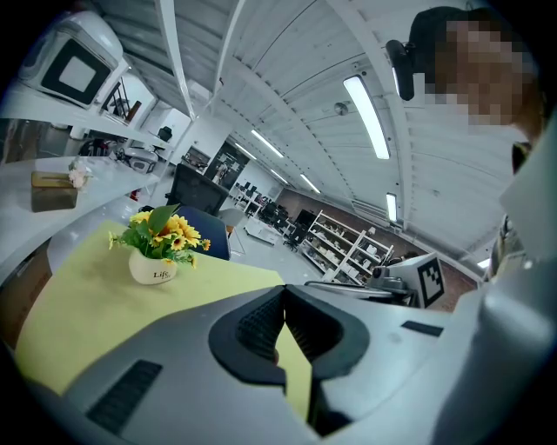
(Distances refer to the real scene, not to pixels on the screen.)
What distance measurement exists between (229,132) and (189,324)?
4984 mm

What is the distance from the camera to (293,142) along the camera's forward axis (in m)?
3.21

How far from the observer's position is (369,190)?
9.988ft

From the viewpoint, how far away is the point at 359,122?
1.57 metres

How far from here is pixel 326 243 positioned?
415.9cm

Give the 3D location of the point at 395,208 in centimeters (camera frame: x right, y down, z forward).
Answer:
(231.6, -24.6, 214.2)

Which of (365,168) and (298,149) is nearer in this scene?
(365,168)

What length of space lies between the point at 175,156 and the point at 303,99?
4077 mm

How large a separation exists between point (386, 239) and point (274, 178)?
13.292ft

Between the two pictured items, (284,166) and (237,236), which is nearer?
(237,236)

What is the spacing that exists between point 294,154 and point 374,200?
2731 millimetres

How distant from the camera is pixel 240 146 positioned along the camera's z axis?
3909mm

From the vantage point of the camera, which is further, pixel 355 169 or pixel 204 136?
pixel 204 136

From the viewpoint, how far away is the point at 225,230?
80.1 centimetres

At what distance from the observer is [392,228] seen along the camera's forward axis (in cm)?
319.3

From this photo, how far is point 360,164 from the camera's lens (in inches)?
95.63

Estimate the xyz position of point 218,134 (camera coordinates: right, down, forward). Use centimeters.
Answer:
(-200.0, -282.4, 362.8)

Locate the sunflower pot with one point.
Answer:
(155, 253)
